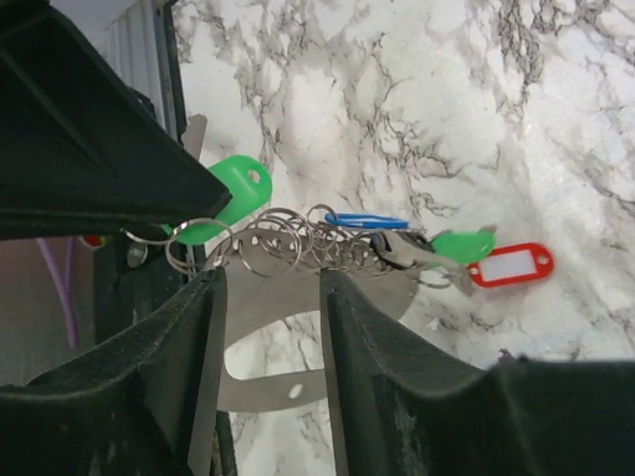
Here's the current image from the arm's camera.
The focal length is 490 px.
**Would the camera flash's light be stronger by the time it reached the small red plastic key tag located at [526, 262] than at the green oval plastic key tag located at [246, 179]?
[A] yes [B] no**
B

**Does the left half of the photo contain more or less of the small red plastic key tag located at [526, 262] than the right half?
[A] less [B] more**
A

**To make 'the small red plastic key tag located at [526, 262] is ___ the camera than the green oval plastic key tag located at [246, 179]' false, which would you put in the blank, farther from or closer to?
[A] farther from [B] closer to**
B

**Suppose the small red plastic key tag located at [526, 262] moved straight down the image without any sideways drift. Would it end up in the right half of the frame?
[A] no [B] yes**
B

